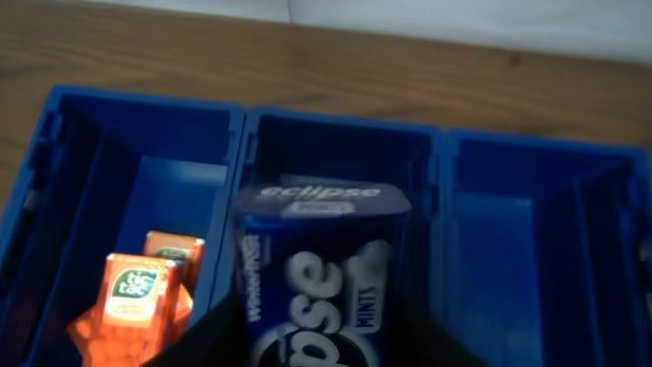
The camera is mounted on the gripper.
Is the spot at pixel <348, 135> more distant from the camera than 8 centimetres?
yes
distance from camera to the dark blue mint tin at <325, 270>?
7.2 centimetres
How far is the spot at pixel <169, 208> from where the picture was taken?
23.2 centimetres
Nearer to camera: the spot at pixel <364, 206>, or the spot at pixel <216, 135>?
the spot at pixel <364, 206>
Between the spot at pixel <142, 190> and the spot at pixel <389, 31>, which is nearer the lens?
the spot at pixel <142, 190>
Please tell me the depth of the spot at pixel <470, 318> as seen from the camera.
22.0 centimetres
